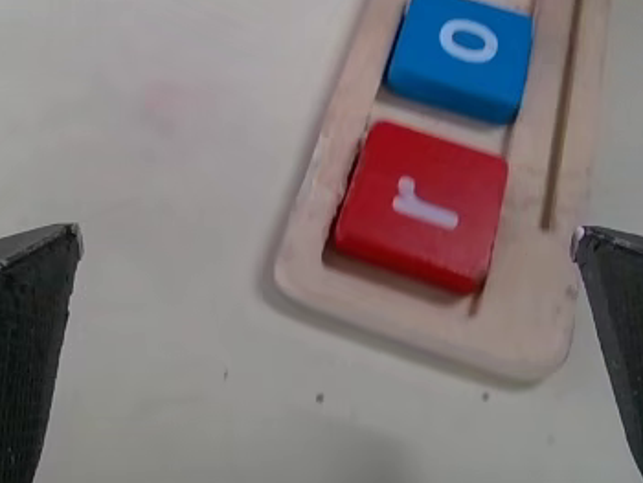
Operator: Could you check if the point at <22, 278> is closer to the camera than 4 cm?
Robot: Nope
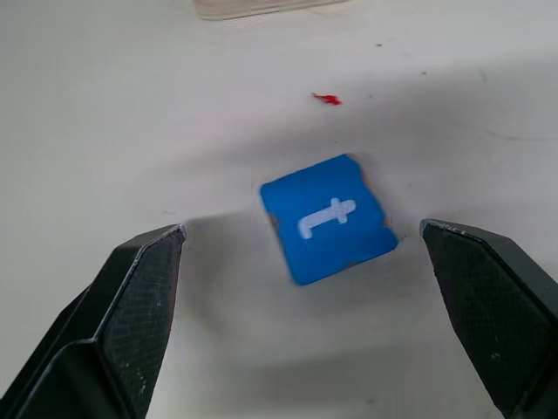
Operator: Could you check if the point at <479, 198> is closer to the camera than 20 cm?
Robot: Yep
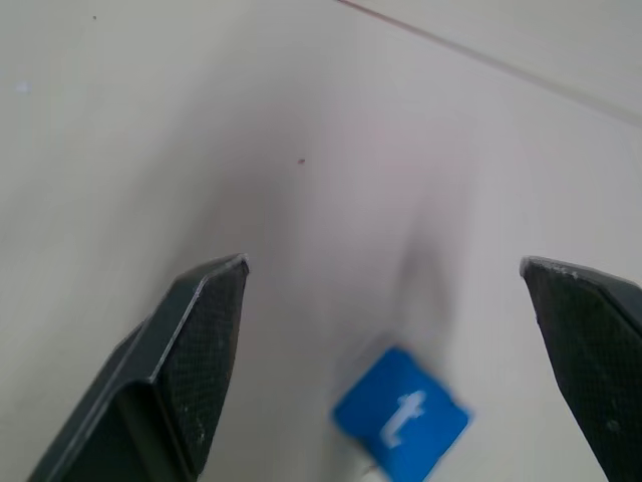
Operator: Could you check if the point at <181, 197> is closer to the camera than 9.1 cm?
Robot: Nope
